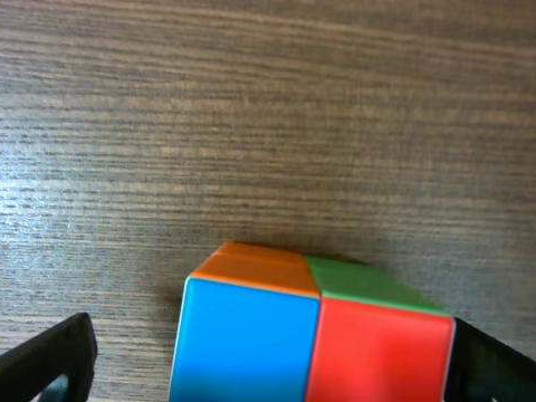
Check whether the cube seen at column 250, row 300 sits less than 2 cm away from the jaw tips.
No.
